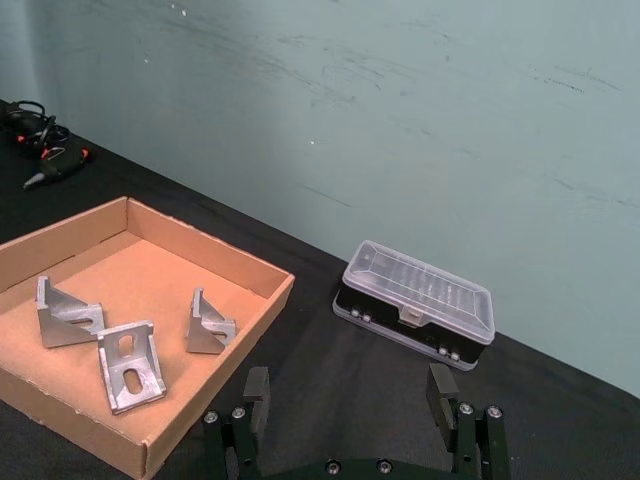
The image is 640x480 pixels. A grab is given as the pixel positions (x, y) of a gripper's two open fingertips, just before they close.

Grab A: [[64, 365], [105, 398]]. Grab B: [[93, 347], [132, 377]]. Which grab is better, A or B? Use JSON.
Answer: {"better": "B", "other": "slips"}

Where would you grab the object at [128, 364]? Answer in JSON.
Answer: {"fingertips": [[86, 389], [172, 361]]}

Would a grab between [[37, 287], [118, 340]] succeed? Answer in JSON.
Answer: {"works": true}

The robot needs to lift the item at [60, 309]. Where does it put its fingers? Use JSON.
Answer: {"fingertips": [[2, 327], [90, 314]]}

